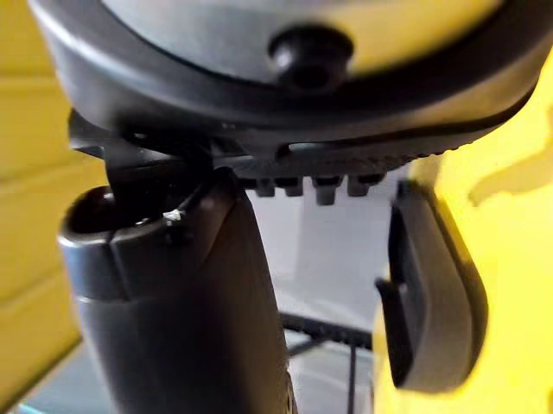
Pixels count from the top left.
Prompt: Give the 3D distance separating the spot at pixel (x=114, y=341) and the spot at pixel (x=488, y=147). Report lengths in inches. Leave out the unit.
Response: 9.6

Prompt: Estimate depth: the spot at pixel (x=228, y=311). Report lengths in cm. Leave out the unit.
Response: 6.6

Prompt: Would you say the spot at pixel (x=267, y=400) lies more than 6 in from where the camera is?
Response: nope

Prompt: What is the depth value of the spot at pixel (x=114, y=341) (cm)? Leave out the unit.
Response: 6.0

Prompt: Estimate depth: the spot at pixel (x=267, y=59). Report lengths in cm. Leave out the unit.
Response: 5.1

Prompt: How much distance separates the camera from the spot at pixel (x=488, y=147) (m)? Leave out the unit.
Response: 0.192

